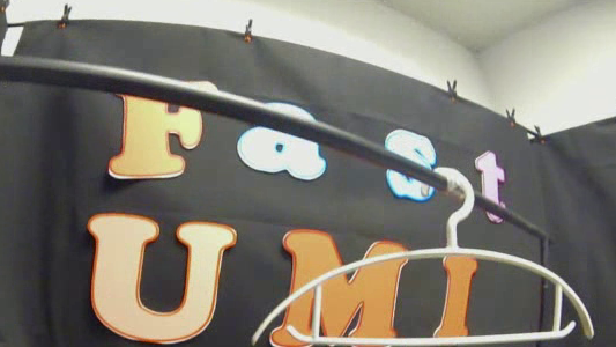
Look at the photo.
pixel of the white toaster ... not visible
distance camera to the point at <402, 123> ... 112 centimetres
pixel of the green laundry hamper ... green laundry hamper not visible
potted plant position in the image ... no potted plant visible
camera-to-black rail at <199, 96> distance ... 24 centimetres
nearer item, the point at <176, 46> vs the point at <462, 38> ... the point at <176, 46>
